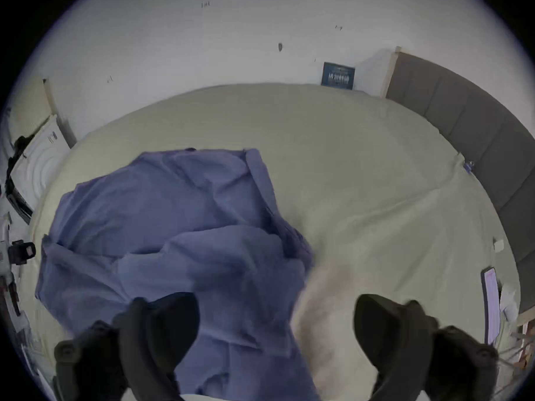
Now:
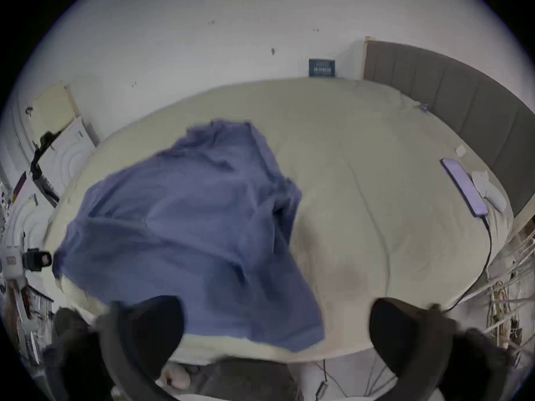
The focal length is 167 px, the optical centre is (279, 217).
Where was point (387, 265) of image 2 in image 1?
out of view
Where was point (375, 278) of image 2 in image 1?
out of view
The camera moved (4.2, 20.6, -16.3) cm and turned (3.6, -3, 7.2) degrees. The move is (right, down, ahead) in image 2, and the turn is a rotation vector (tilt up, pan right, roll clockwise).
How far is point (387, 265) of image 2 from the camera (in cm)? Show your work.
In image 1: out of view, so can't triangulate
Depth by eye ~ 16.6 cm
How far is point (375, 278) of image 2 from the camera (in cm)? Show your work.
In image 1: out of view, so can't triangulate
Depth by eye ~ 16.1 cm
